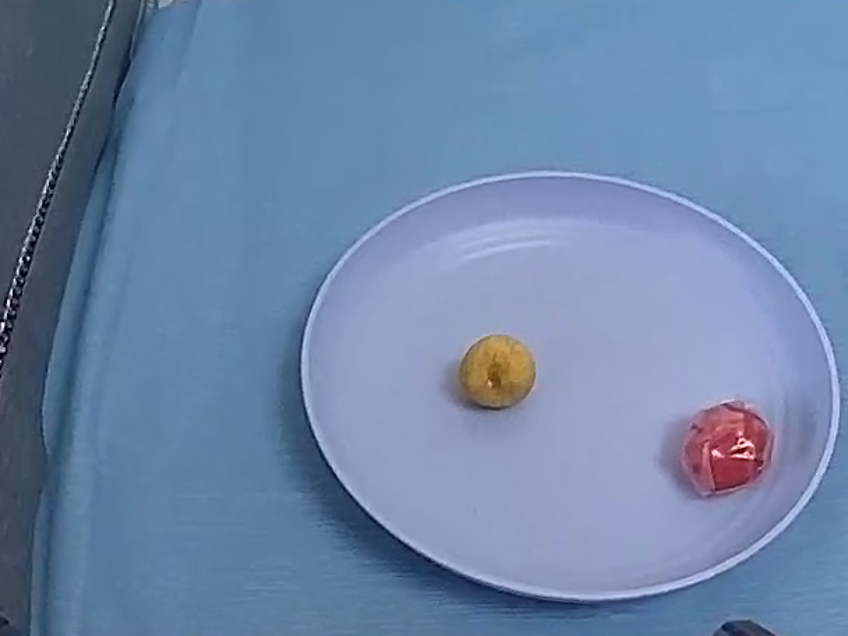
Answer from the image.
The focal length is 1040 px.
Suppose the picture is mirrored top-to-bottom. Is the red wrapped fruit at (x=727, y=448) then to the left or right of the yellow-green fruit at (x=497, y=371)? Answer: right
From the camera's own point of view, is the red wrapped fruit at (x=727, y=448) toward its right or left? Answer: right
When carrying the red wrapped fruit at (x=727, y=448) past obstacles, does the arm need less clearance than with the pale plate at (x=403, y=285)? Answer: yes
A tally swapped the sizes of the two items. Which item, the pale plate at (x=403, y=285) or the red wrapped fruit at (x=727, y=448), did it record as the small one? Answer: the pale plate
